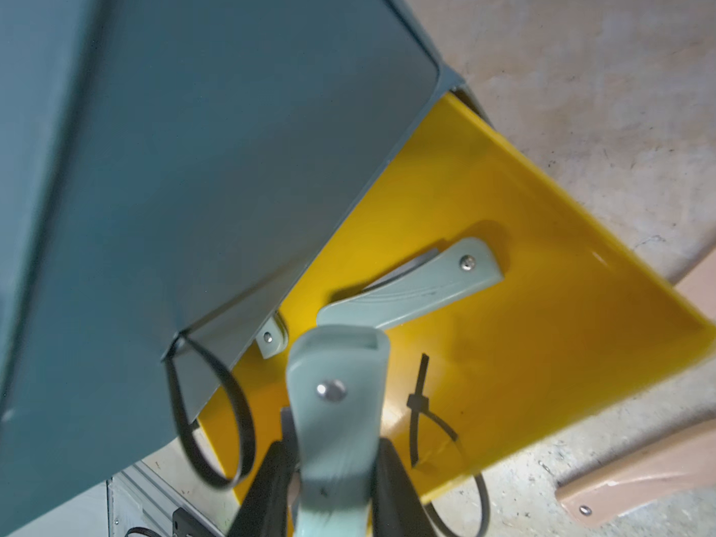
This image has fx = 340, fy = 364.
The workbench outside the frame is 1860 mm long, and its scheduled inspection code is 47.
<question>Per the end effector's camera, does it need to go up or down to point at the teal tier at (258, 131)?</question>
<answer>Go up.</answer>
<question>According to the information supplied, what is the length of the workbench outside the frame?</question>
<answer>The workbench is stated to be 1860 mm long.</answer>
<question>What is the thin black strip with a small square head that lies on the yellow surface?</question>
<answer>A cable tie</answer>
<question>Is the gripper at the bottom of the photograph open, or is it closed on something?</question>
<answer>The gripper is closed on a mint-coloured handle.</answer>
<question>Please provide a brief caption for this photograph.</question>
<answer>Gripper holding a mint-handled item above a yellow container</answer>
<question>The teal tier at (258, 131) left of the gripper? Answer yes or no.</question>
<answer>Yes</answer>
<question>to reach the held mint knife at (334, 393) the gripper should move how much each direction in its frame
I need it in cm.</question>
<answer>You'd move 0 centimetres left, 3 centimetres up and 1 centimetre back.</answer>
